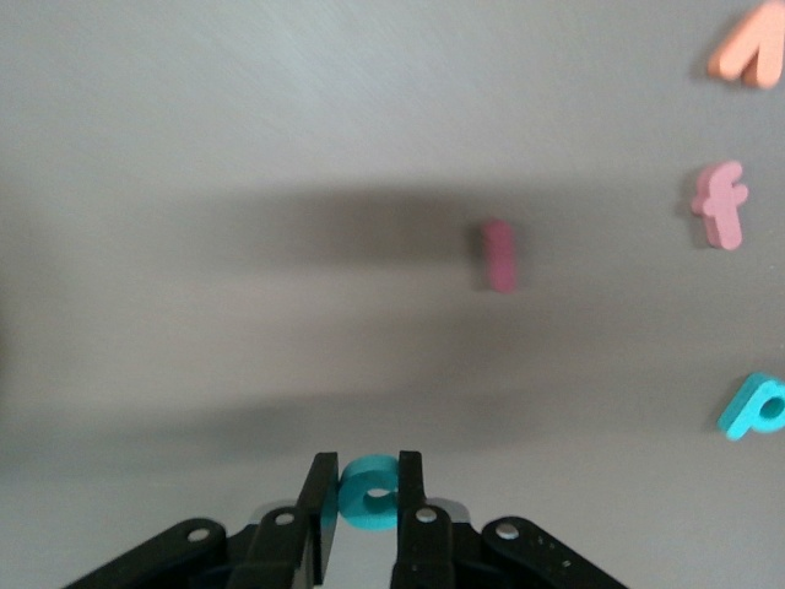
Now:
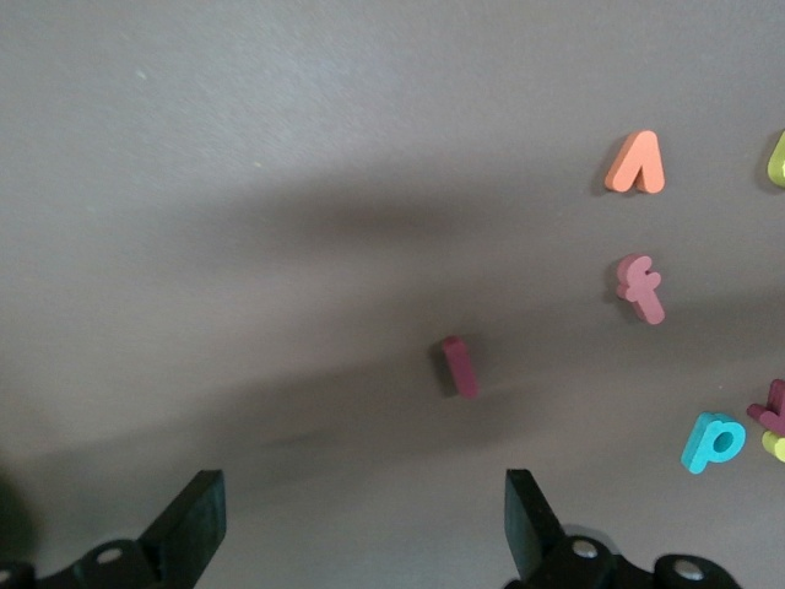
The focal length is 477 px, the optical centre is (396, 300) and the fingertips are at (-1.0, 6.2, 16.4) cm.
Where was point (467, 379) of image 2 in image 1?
[502, 274]
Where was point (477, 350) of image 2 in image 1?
[521, 241]
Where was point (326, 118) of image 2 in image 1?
out of view
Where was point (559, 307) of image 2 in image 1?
[622, 209]
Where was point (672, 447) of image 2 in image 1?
[710, 404]
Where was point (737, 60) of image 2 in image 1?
out of view
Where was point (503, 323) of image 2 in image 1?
[556, 215]
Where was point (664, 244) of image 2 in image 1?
[764, 154]
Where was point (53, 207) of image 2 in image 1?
out of view
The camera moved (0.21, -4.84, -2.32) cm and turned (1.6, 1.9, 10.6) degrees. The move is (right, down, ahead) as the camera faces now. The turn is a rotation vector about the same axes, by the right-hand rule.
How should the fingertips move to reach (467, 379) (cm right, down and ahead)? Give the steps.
Same point in image 1: (502, 274)
Lens distortion: small
With the camera's turn undone = (502, 274) rotated by (-1.6, -1.9, -10.6) degrees = (480, 270)
Parallax in y = 270 - 379 = -109 px
Pixels from centre = 270 - 300 = -30 px
Depth = (focal length · move down - pixels from centre · move ahead) / parallax = (477 · (-4.84) - (-30) · (-2.32)) / (-109) = (-2308.68 - 69.6) / (-109) = -2378.28 / (-109) = 21.8 cm
Right of the camera = (x - centre x) · depth / focal length = (467 - 396) · 21.8 / 477 = 3.2 cm
Down from the camera = (y - centre y) · depth / focal length = (379 - 300) · 21.8 / 477 = 3.6 cm
From the fingertips = (right, down, depth) - fingertips = (3.2, 3.6, 21.8) - (-1.0, 6.2, 16.4) = (4.2, -2.6, 5.4) cm
Between the fingers? no
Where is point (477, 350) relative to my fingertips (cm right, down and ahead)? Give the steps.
Same point in image 1: (521, 241)
Lens distortion: small
With the camera's turn undone = (521, 241) rotated by (-1.6, -1.9, -10.6) degrees = (492, 235)
Parallax in y = 235 - 350 = -115 px
Pixels from centre = 235 - 300 = -65 px
Depth = (focal length · move down - pixels from centre · move ahead) / parallax = (477 · (-4.84) - (-65) · (-2.32)) / (-115) = (-2308.68 - 150.8) / (-115) = -2459.48 / (-115) = 21.4 cm
Right of the camera = (x - centre x) · depth / focal length = (477 - 396) · 21.4 / 477 = 3.6 cm
Down from the camera = (y - centre y) · depth / focal length = (350 - 300) · 21.4 / 477 = 2.2 cm
From the fingertips = (right, down, depth) - fingertips = (3.6, 2.2, 21.4) - (-1.0, 6.2, 16.4) = (4.6, -4.0, 5.0) cm
Between the fingers? no
